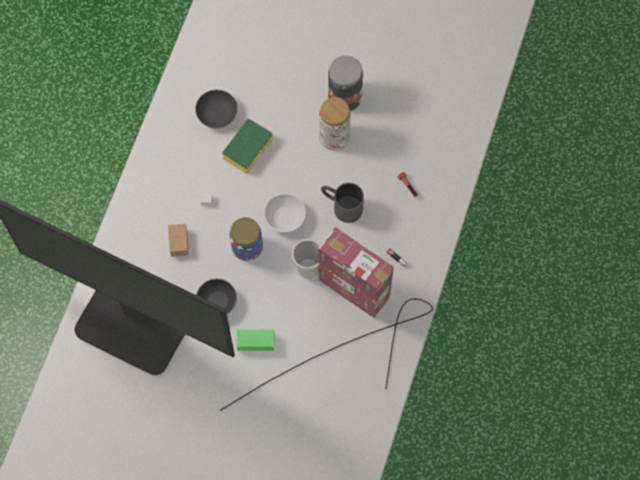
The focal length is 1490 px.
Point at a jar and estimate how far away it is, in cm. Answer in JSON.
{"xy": [346, 80], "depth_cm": 322.9}
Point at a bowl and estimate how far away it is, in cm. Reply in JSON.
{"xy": [216, 108], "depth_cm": 335.8}
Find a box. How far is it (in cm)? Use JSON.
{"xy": [354, 272], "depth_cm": 301.0}
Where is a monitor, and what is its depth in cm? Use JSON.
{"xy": [134, 293], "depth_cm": 292.5}
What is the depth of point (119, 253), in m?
3.243
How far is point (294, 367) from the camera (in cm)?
314.9
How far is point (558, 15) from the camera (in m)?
4.336
